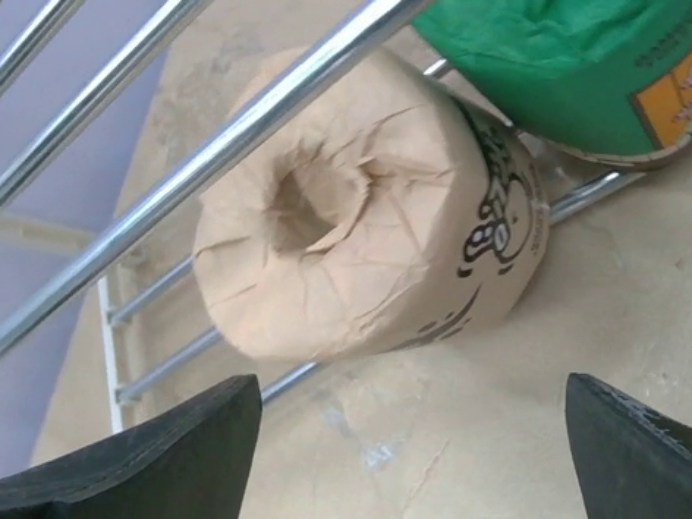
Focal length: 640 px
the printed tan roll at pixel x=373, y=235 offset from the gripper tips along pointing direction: 0.061m.
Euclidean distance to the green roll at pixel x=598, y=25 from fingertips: 0.101m.
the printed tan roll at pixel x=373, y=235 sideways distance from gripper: Left: 0.011m.
